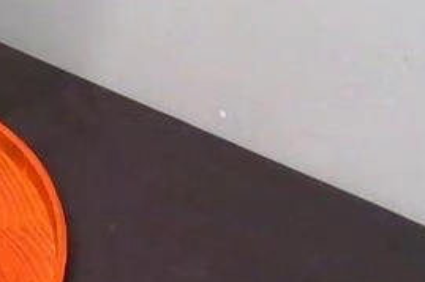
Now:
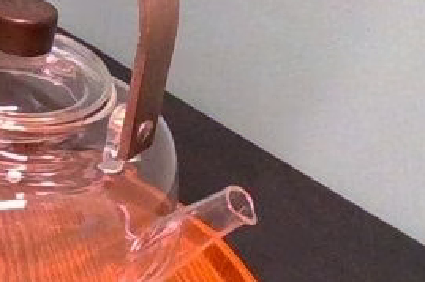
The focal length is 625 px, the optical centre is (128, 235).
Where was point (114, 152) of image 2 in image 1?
out of view
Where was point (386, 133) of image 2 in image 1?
[152, 37]
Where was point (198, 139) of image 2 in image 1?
[4, 67]
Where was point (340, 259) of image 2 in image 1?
[121, 142]
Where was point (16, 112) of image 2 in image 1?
out of view
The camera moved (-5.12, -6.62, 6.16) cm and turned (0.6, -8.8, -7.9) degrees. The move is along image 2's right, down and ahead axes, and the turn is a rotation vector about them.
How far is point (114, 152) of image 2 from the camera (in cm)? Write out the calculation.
In image 1: out of view, so can't triangulate
Depth by eye ≈ 23.1 cm
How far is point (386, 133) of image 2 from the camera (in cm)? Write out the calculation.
In image 1: (152, 37)
Lens distortion: small
With the camera's turn undone = (152, 37) rotated by (-0.6, 8.8, 7.9) degrees = (276, 52)
Shift in x = 276 − 386 = -110 px
Pixels from centre = 276 − 128 = 148 px
Depth = (focal length × move right − pixels from centre × move ahead) / shift = (625 × (-5.12) − 148 × 6.16) / (-110) = (-3200 − 911.68) / (-110) = -4111.68 / (-110) = 37.4 cm
